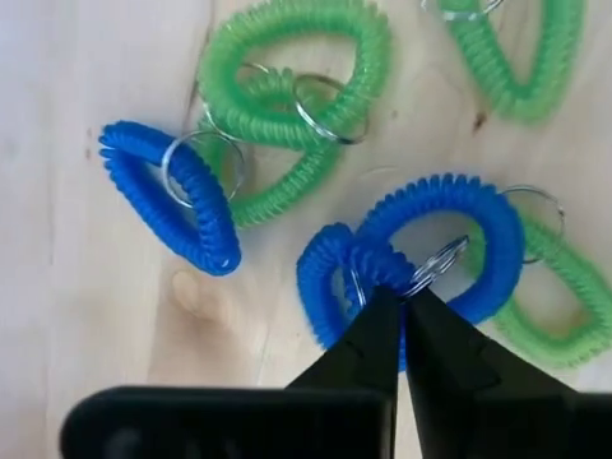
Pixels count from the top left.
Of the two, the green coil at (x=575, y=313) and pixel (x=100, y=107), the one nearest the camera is the green coil at (x=575, y=313).
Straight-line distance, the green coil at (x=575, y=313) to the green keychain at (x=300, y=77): 10.9 cm.
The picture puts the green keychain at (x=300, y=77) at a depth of 12.1 cm.
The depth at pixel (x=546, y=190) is 11.7 cm.
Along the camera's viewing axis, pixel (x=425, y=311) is 8.5 cm out.
